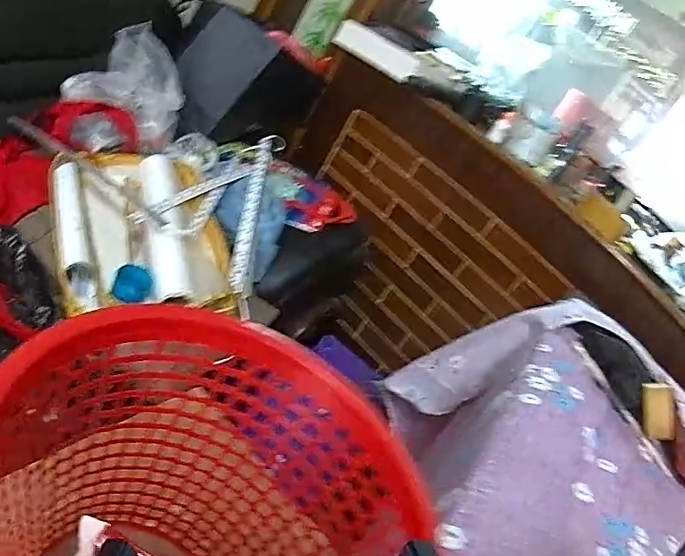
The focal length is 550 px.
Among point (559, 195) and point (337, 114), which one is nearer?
point (559, 195)

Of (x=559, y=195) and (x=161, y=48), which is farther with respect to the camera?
(x=559, y=195)

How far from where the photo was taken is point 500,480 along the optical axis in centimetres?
34.3

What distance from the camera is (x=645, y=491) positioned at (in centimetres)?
46.0

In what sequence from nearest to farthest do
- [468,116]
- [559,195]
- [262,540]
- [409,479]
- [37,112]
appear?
1. [409,479]
2. [262,540]
3. [37,112]
4. [559,195]
5. [468,116]

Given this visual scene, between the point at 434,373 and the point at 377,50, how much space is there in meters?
0.705

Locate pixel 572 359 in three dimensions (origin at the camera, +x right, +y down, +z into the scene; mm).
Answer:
(262, 79, 581)

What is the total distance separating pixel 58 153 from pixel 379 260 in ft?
2.242

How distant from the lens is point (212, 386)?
273 millimetres

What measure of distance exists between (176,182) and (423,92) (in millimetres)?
529

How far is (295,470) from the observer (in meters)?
0.283

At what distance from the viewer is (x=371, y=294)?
1210 mm

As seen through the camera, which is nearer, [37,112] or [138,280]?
[138,280]

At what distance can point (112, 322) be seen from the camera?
22.2 centimetres

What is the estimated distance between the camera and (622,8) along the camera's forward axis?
3.262ft

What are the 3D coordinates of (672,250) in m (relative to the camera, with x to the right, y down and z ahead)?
(0.680, -0.097, 0.995)

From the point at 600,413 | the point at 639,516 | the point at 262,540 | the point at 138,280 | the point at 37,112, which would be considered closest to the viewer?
the point at 262,540

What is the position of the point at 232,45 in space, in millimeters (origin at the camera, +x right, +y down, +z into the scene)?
(-192, -462, 989)

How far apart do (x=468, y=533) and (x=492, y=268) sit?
809mm

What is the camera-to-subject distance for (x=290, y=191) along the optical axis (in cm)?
106.4

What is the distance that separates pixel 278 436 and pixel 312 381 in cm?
4.0

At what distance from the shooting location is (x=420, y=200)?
1.116 metres

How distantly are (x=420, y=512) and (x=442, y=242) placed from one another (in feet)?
2.952
